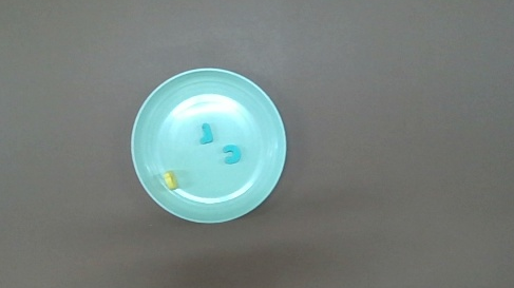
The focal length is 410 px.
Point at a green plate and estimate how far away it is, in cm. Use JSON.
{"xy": [197, 96], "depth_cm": 53.1}
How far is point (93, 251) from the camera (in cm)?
57.4
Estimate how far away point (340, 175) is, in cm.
54.9
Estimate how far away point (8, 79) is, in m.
0.543
